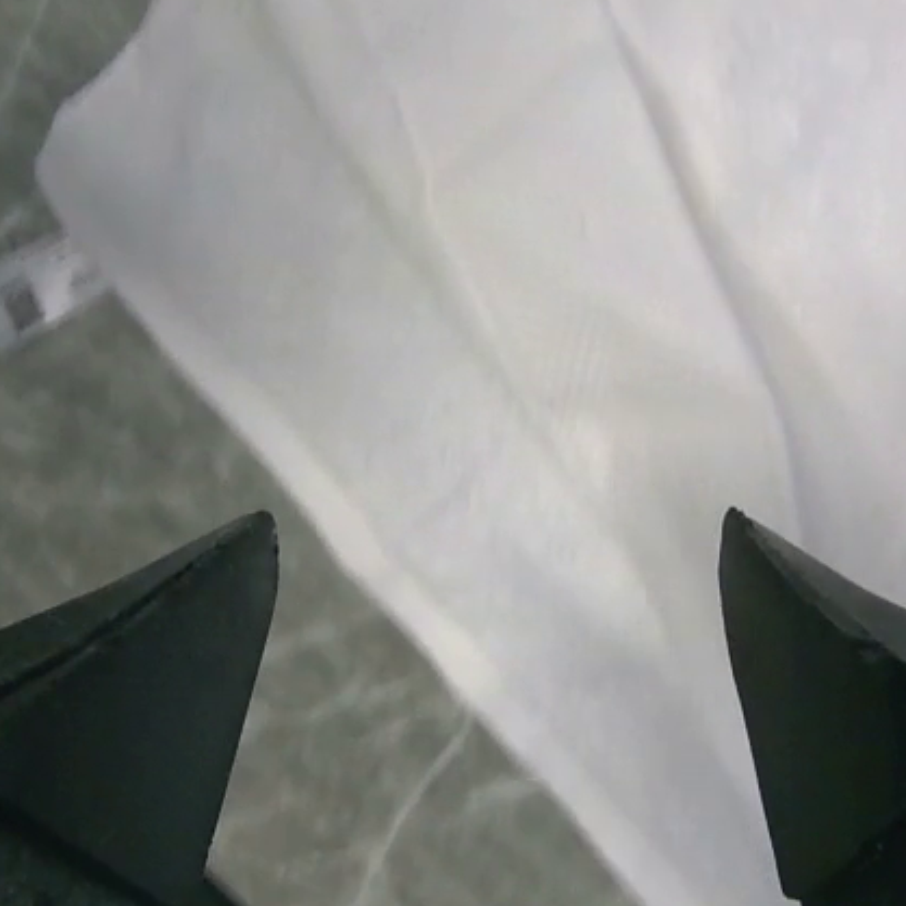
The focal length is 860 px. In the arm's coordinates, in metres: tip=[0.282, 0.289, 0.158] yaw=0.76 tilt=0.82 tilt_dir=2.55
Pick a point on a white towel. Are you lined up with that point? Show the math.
White towel: pixel (566, 237)
Going straight down, the gripper lands at: (607, 451)
Gap right in the picture ≈ -0.015 m
Gap up in the picture ≈ 0.072 m
Picture right, in the arm's axes = (cos(yaw), sin(yaw)) = (cos(0.76), sin(0.76)) = (0.725, 0.689)
Picture up, in the arm's axes = (-sin(yaw), cos(yaw)) = (-0.689, 0.725)
Move = gap right * picture right + gap up * picture up = -0.015 * (0.725, 0.689) + 0.072 * (-0.689, 0.725) = (-0.060, 0.042) m
Target = tip + move = (0.282, 0.289) + (-0.060, 0.042) = (0.222, 0.331) m
Distance to move = sqrt((-0.060)^2 + 0.042^2) = 0.073 m
Lined up (within 0.02 m)? 0.073 >= 0.02, so no
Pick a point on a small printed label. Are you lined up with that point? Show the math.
Small printed label: pixel (37, 287)
Going straight down, the gripper lands at: (607, 451)
Gap right in the picture ≈ -0.224 m
Gap up in the picture ≈ 0.059 m
Picture right, in the arm's axes = (cos(yaw), sin(yaw)) = (cos(0.76), sin(0.76)) = (0.725, 0.689)
Picture up, in the arm's axes = (-sin(yaw), cos(yaw)) = (-0.689, 0.725)
Move = gap right * picture right + gap up * picture up = -0.224 * (0.725, 0.689) + 0.059 * (-0.689, 0.725) = (-0.203, -0.112) m
Target = tip + move = (0.282, 0.289) + (-0.203, -0.112) = (0.079, 0.177) m
Distance to move = sqrt((-0.203)^2 + (-0.112)^2) = 0.232 m
Lined up (within 0.02 m)? 0.232 >= 0.02, so no
